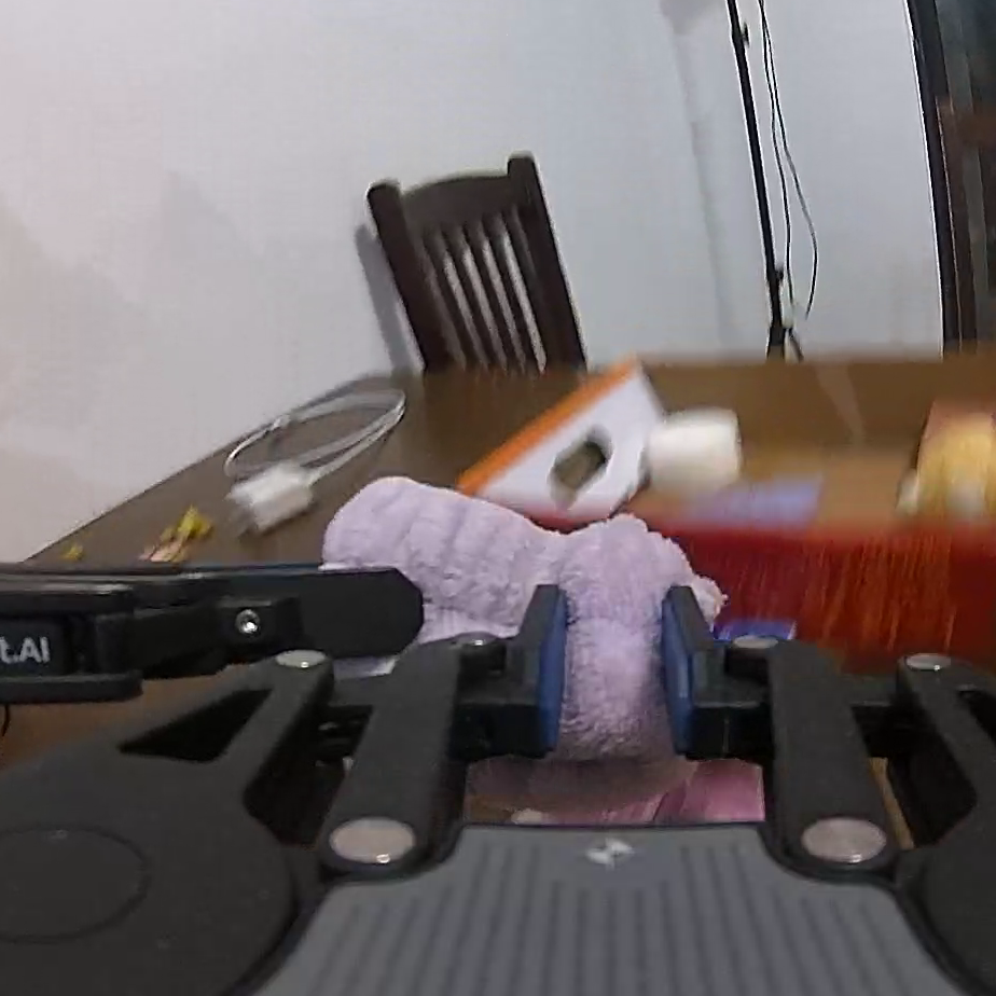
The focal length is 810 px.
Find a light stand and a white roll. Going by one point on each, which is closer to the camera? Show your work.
Light stand: at (738, 71), depth ≈ 168.7 cm
White roll: at (695, 454), depth ≈ 50.5 cm
Comparison: 50.5 < 168.7
Answer: white roll
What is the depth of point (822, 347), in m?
2.033
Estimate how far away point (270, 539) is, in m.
0.551
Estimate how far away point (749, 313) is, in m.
2.092
